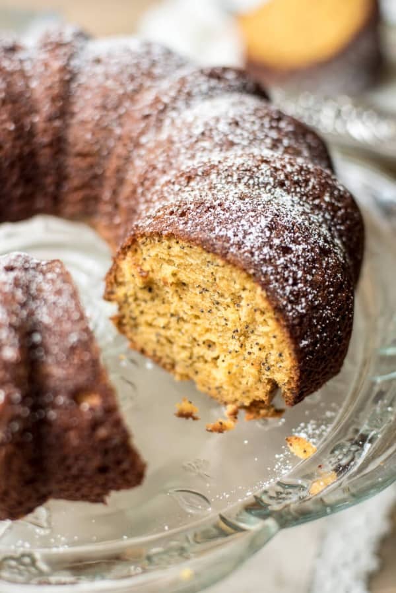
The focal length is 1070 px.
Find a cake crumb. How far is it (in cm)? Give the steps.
Position in the image: (262, 411)
Opposite edges: (245, 411), (284, 411)
Apparent span = 284 - 245 = 39 px
Physical span ~ 1.6 cm
Depth = focal length * physical span / apparent span = 1070 * 1.6 / 39 = 43.9 cm
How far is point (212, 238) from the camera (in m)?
0.41
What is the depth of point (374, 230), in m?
0.51
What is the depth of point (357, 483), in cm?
39.3
